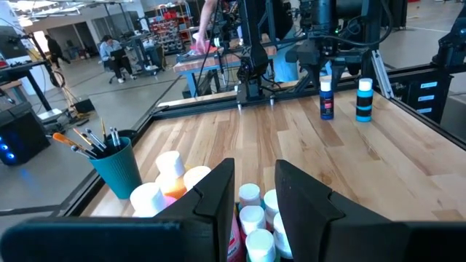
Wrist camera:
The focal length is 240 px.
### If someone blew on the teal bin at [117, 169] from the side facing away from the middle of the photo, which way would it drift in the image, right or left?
right

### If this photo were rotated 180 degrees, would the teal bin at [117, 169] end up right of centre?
yes

